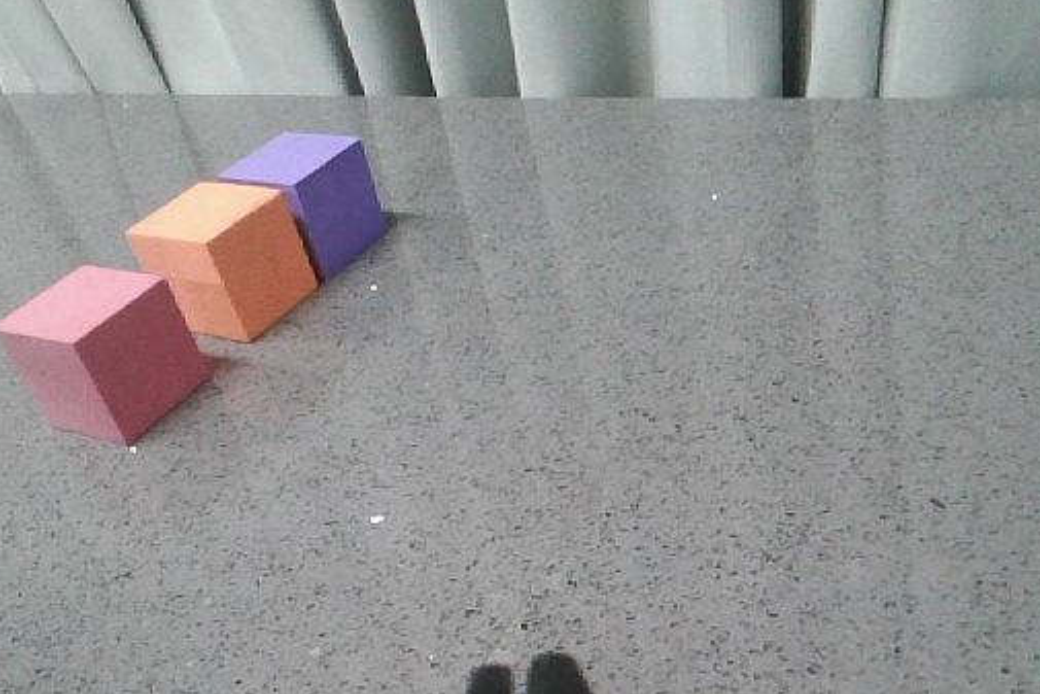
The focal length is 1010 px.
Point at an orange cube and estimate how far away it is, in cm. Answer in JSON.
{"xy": [223, 241], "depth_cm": 51.7}
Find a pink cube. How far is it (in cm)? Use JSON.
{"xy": [104, 351], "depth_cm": 46.6}
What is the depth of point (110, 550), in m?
0.429
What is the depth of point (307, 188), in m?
0.554
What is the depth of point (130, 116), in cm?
89.0
